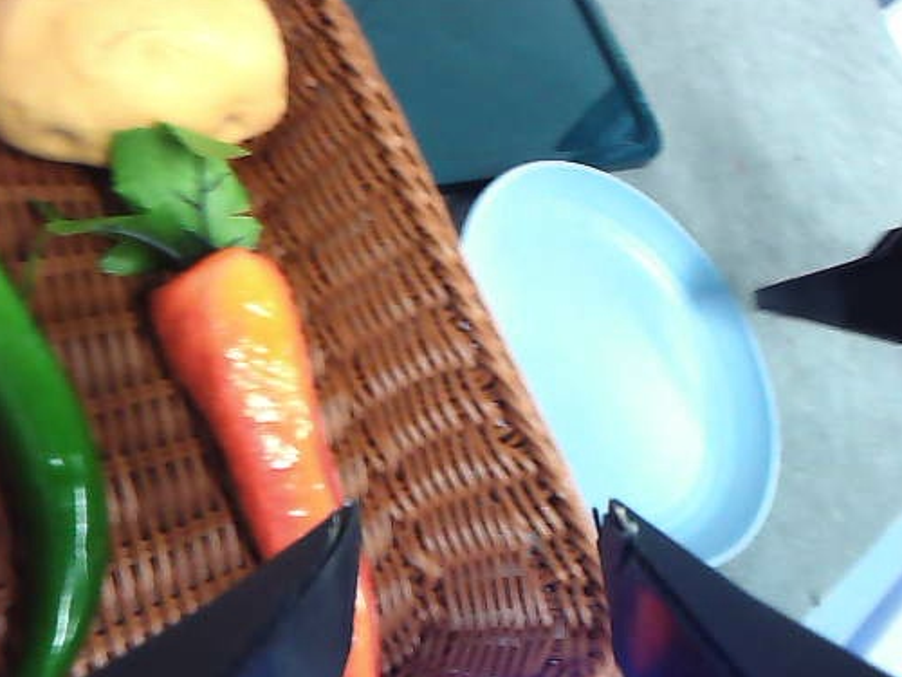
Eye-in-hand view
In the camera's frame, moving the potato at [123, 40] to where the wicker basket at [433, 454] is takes 8.3cm to the right, 12.1cm down and 4.8cm forward.
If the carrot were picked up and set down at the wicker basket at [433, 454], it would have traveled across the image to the right.
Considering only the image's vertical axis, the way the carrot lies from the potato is down.
